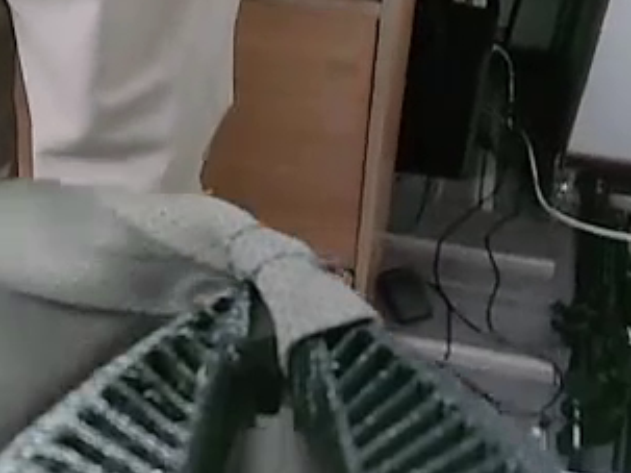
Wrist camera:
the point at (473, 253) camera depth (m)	1.33
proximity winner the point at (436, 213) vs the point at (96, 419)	point at (96, 419)
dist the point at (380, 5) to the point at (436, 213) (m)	0.59
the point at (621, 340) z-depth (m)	1.13
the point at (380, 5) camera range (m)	0.84
